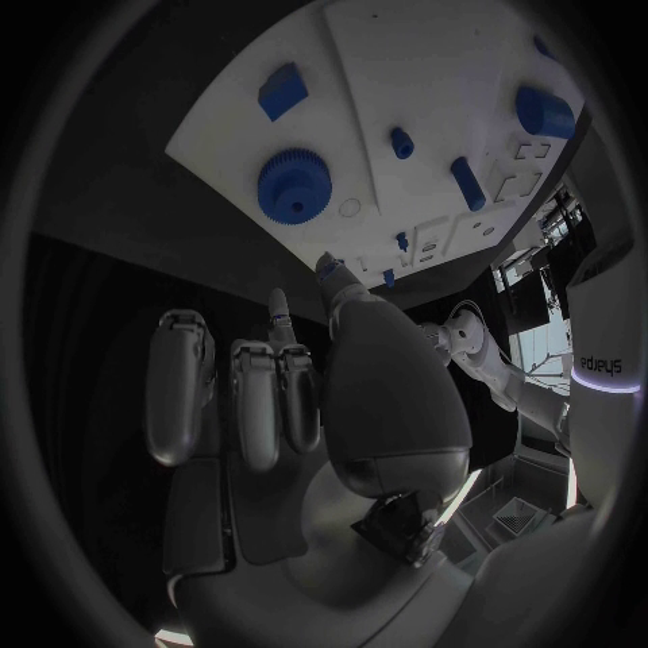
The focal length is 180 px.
Of the two, the gear at (294, 184) and the surface at (462, 247), which is closest to the camera?
Answer:
gear at (294, 184)
Of the two, the surface at (232, 243) and the surface at (371, 235), which is closest to the camera?
Answer:
surface at (232, 243)
Of the two, the surface at (203, 173) and the surface at (382, 247), which is closest to the camera?
Answer:
surface at (203, 173)
Is the camera more than 71 millimeters away from the surface at (290, 135)?
Answer:
Yes
I want to know how far the surface at (281, 184) is from the camera. (Unit: mm)
Answer:
112
What's the as-the-crow-flies distance from the surface at (203, 173) to the surface at (232, 243)? (Unit: mm)
Answer:
87
